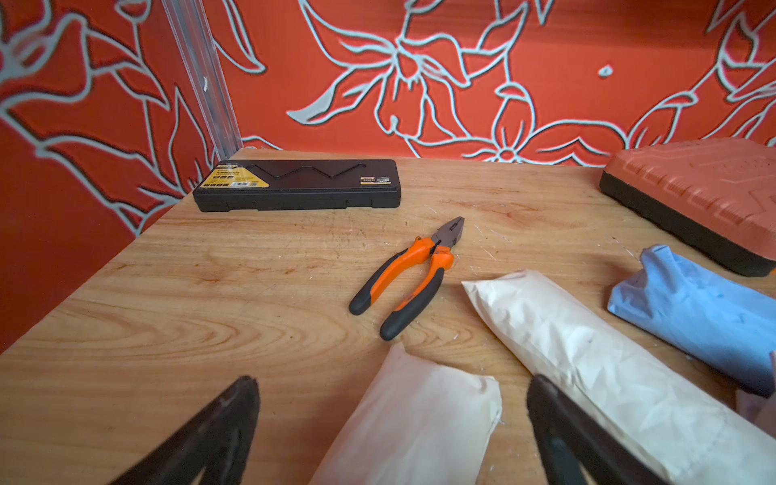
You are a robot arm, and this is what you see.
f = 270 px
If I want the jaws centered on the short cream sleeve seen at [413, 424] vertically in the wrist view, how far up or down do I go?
Down by 4.4 cm.
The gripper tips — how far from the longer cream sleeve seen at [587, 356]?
About 12.8 cm.
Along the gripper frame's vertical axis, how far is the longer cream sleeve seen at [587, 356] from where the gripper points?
Down by 4.1 cm.
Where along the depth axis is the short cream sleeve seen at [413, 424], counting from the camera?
About 12.8 cm.
